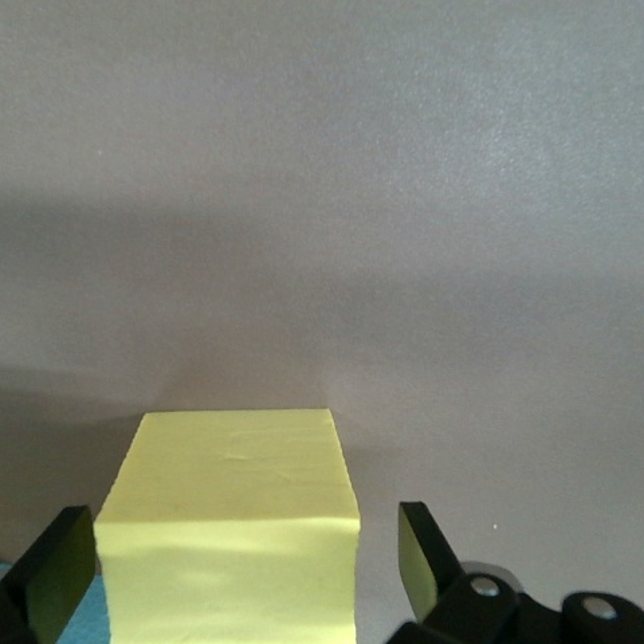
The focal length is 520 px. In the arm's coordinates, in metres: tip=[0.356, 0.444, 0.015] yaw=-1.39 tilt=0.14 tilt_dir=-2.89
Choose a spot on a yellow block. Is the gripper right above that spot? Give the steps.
Yellow block: at (230, 525)
Spot straight below the gripper: (246, 513)
Error right in the image ≈ -0.002 m
Error up in the image ≈ 0.025 m (measured in the arm's xy plane; from this camera angle, the point appears below the landing spot)
Image right, in the arm's axes = (cos(yaw), sin(yaw)) = (cos(-1.39), sin(-1.39)) = (0.180, -0.984)
Image up, in the arm's axes = (-sin(yaw), cos(yaw)) = (0.984, 0.180)
Move = error right × image right + error up × image up = -0.002 × (0.180, -0.984) + 0.025 × (0.984, 0.180) = (0.024, 0.006) m
Target = tip + move = (0.356, 0.444) + (0.024, 0.006) = (0.380, 0.450) m
Length of the move = √(0.024² + 0.006²) = 0.025 m
Lined up (within 0.02 m)? 0.025 ≥ 0.02, so no
